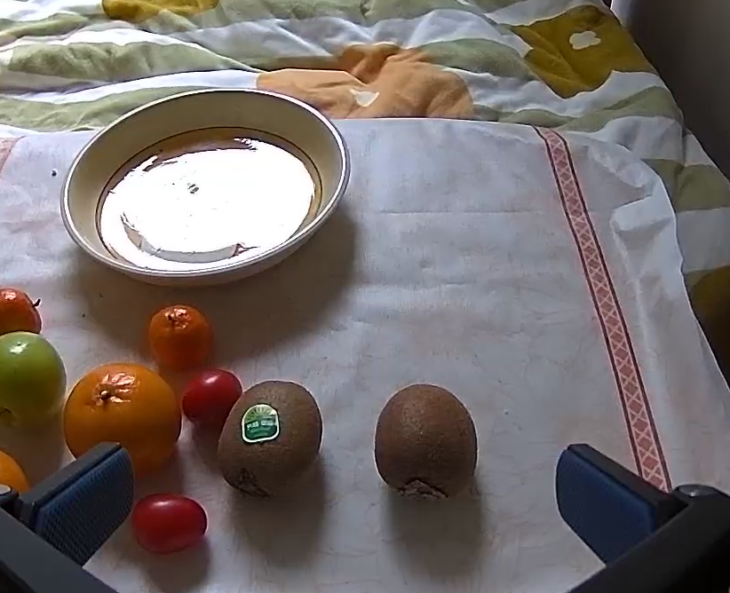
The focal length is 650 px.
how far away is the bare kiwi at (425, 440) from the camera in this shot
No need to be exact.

31 cm

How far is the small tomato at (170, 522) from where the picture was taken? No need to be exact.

29 cm

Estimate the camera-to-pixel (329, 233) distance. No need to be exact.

45 cm

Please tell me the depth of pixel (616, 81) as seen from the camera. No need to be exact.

84 cm

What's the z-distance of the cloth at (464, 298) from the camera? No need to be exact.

41 cm

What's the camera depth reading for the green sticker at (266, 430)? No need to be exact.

31 cm

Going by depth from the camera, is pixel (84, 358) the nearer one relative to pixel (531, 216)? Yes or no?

yes

